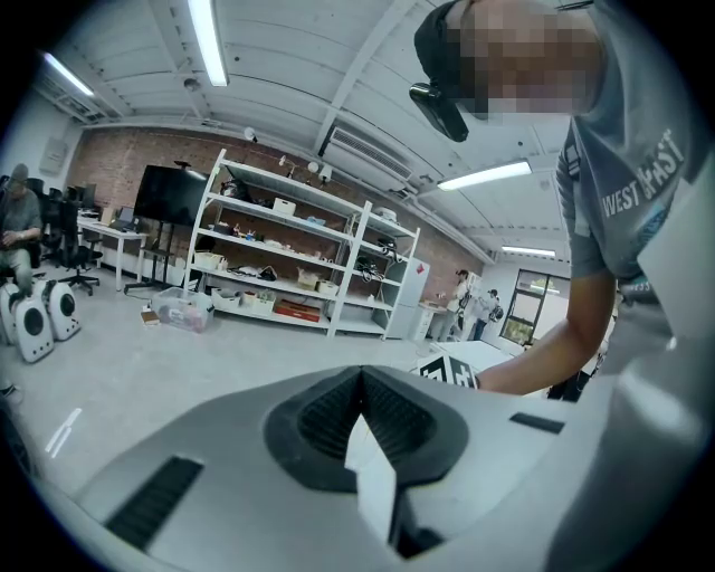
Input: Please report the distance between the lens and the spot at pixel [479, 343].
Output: about 1.09m
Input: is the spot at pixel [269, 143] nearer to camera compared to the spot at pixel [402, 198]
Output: yes
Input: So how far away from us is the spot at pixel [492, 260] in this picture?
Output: about 4.19m
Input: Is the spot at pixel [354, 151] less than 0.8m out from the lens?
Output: no
